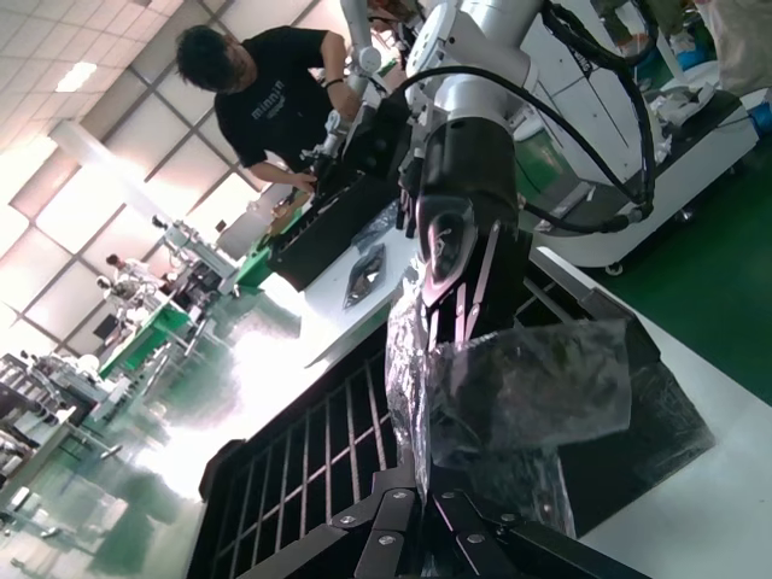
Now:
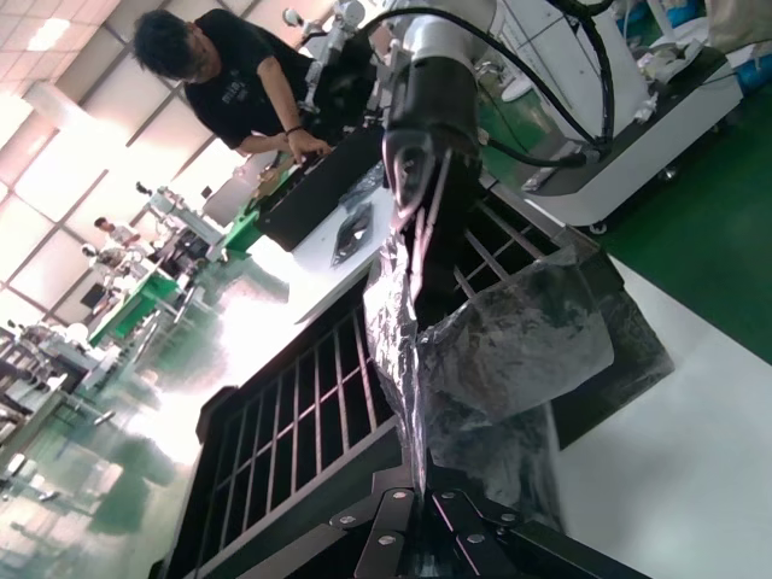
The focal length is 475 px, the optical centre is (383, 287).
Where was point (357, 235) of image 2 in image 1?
[370, 278]
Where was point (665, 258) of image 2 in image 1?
[685, 302]
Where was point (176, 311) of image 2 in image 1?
[187, 344]
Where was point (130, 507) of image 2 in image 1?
[133, 546]
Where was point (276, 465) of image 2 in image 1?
[283, 531]
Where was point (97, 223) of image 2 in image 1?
[109, 260]
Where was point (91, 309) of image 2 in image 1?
[103, 340]
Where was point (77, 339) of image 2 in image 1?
[88, 370]
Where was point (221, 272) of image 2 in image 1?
[233, 304]
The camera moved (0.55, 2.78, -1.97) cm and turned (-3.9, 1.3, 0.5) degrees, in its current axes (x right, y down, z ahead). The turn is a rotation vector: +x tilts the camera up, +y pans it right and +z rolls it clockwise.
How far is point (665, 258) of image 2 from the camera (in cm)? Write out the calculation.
In image 1: (685, 302)
Lens distortion: small
With the camera's turn undone = (685, 302) rotated by (3.9, -1.3, -0.5) degrees = (670, 267)
Shift in y = 267 - 258 = 9 px, too small to triangulate
Estimated depth ≈ 143.1 cm
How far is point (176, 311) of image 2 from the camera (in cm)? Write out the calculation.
In image 1: (187, 344)
Lens distortion: small
With the camera's turn undone = (187, 344) rotated by (3.9, -1.3, -0.5) degrees = (176, 314)
Shift in y = 314 - 311 = 3 px, too small to triangulate
Estimated depth ≈ 587.7 cm
